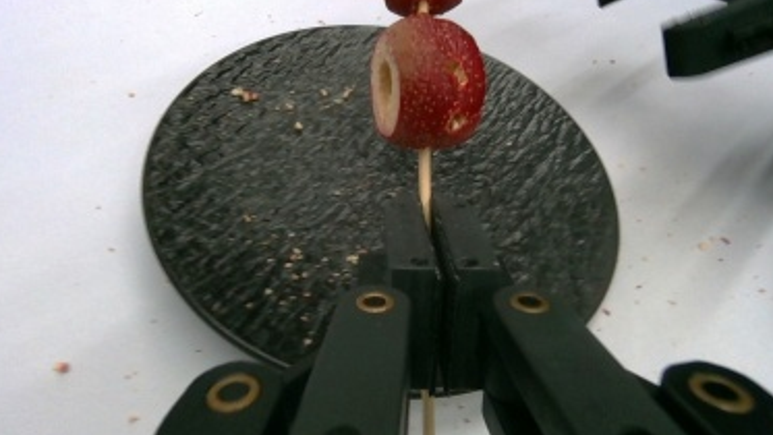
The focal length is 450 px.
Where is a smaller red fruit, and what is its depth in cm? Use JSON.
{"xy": [427, 63], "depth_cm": 8.1}
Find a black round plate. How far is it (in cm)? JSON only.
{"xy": [274, 172], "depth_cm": 20.4}
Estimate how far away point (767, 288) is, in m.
0.21
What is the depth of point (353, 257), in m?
0.18
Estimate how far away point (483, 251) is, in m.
0.08
